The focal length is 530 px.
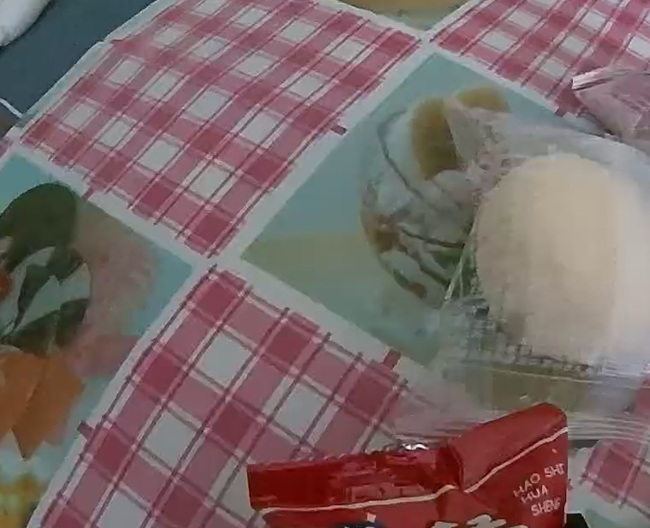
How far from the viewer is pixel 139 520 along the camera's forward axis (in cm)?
11.9

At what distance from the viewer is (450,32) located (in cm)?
20.1

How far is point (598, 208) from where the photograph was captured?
10.8 centimetres

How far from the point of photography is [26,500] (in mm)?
123

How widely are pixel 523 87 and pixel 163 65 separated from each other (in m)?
0.140

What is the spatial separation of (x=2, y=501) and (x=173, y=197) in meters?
0.106

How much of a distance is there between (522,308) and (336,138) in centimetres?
9.2

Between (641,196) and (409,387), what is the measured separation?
7.6 centimetres

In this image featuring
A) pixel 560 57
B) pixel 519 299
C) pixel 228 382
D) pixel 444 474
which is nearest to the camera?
pixel 444 474

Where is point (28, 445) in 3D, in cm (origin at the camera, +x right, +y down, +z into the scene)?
(-9.0, 4.5, 13.1)

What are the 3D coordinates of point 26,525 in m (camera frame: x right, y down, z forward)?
(-0.090, 0.065, 0.120)

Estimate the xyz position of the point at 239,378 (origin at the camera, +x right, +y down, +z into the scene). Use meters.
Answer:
(-0.023, 0.029, 0.136)

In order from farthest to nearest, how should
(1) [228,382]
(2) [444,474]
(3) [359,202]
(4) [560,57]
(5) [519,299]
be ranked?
(4) [560,57], (3) [359,202], (1) [228,382], (5) [519,299], (2) [444,474]

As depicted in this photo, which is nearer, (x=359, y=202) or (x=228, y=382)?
(x=228, y=382)

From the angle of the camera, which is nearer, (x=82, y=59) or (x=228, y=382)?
(x=228, y=382)

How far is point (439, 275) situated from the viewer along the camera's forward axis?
14.7 cm

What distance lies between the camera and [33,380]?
140 mm

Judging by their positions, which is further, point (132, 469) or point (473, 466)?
point (132, 469)

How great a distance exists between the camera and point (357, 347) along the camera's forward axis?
138 millimetres

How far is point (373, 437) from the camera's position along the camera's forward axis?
126mm

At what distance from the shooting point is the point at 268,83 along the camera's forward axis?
7.44 inches

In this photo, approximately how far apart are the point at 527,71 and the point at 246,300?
0.453ft

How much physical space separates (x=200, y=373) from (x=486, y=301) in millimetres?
76
